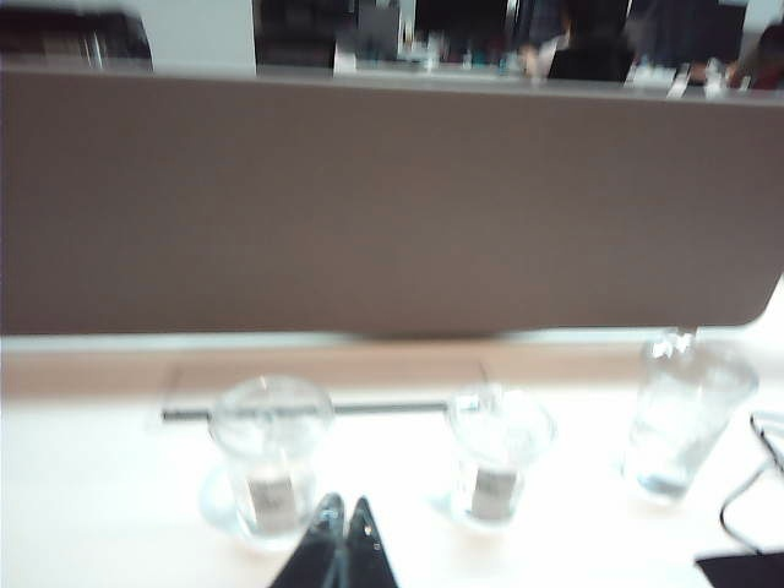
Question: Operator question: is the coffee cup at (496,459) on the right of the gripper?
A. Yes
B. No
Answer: A

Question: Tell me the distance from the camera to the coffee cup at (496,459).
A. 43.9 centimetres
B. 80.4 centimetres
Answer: A

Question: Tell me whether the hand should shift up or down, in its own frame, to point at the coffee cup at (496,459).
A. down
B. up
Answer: A

